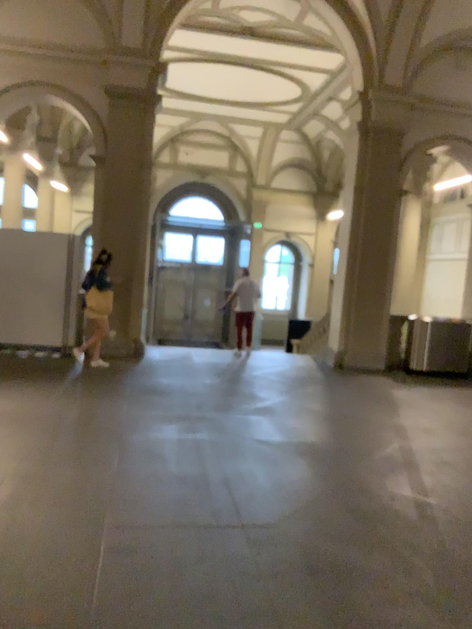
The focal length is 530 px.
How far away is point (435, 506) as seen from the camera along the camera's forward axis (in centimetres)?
371

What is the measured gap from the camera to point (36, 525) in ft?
9.88

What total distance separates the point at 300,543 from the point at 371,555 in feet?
1.31

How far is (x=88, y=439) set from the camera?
4445mm

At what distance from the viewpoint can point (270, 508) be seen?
3471 mm

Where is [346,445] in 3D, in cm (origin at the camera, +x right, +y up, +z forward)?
(101, -121, 489)

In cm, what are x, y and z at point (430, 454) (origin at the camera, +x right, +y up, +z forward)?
(175, -128, 480)

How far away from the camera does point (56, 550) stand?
2775 millimetres

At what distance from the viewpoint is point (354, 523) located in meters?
3.35

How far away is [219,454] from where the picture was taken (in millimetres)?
4383

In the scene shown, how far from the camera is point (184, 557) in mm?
2805

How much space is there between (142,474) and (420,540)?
192cm

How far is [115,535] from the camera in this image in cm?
297

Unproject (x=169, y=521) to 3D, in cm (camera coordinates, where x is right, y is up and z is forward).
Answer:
(-40, -125, 319)
